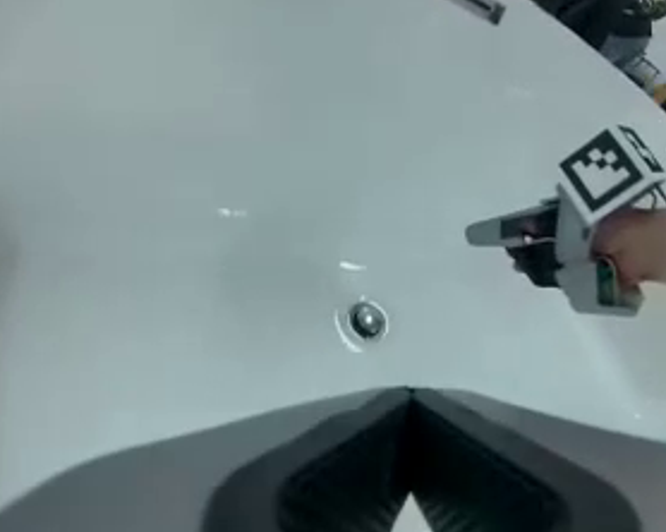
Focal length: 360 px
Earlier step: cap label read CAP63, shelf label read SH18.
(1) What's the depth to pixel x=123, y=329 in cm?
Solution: 41.6 cm
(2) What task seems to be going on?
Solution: Possibly cleaning or handling something in a basin
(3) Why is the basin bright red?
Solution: The basin isn't red; it looks white or pale grey.
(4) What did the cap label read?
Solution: CAP63
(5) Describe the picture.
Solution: A gripper's dark jaws look down over a smooth pale basin with a round metallic drain, while a hand on the right holds another gripper device with a black-and-white marker cube.
